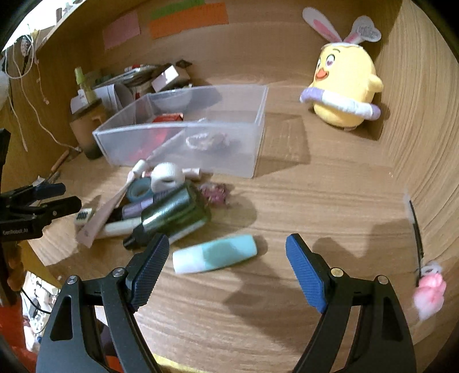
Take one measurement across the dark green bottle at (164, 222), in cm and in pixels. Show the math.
Actual size ≈ 3.8 cm
Opposite edges: (152, 204), (176, 240)
Size in pixels = √((176 - 152)² + (240 - 204)²) = 43 px
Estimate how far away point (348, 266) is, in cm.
12.2
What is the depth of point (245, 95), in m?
0.278
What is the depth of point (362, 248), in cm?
13.0
